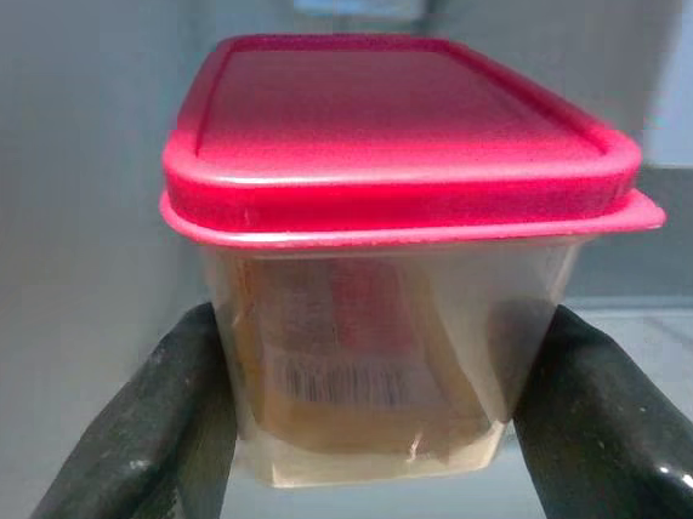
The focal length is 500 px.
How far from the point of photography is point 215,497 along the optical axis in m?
0.08

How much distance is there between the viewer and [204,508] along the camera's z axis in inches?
2.74

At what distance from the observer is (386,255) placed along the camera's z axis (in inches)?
2.43

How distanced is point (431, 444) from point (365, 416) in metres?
0.01

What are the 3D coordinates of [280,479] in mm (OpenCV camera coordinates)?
(-13, 43, 95)

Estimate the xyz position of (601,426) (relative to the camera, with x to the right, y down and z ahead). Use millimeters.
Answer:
(33, 21, 63)

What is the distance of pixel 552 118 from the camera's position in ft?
0.25

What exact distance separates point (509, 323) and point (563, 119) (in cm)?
3.2

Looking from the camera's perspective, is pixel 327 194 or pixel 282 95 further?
pixel 282 95

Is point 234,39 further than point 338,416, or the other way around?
point 234,39

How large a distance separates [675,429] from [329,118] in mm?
61

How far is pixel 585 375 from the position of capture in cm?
6.9

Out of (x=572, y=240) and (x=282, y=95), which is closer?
(x=572, y=240)

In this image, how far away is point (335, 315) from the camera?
0.226 feet

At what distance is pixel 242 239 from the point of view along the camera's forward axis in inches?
2.21

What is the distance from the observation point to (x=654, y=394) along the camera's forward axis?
6.4 cm

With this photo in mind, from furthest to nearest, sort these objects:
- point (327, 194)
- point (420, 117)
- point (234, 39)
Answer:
point (234, 39) > point (420, 117) > point (327, 194)

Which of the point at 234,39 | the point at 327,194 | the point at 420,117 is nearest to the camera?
the point at 327,194

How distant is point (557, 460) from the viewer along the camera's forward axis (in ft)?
0.24

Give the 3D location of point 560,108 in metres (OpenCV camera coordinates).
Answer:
(0.034, -0.024, 0.080)

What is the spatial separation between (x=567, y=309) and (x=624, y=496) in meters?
0.03
